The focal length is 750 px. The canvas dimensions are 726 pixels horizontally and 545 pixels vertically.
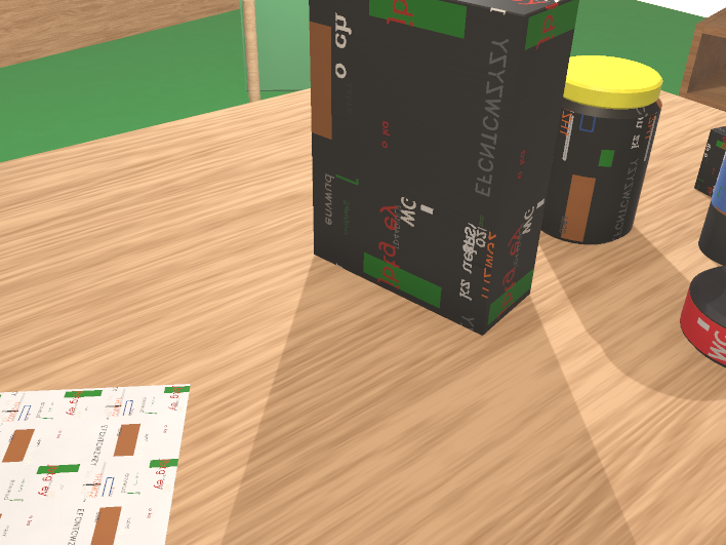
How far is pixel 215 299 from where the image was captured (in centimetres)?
53.4

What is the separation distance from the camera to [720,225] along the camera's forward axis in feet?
1.88

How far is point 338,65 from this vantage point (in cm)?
48.4

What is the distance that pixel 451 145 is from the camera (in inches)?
17.82

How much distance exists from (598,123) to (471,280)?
0.528 ft

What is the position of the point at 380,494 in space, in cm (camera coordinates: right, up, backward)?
(0.9, -11.5, -39.3)

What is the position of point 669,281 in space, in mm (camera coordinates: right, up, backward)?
(230, -7, -562)

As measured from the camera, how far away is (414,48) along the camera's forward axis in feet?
1.44

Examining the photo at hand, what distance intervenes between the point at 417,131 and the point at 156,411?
0.750ft

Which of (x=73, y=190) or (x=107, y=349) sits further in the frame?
(x=73, y=190)

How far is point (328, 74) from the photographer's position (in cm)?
49.4

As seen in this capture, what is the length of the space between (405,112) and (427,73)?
1.24 inches

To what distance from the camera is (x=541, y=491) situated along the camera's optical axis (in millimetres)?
396

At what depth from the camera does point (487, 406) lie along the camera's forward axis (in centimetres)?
44.8

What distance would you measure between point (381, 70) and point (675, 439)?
0.28m

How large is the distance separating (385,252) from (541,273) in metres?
0.13

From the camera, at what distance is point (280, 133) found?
77.7cm

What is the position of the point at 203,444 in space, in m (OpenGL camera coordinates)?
(-0.088, -0.095, -0.420)

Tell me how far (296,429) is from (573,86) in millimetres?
316
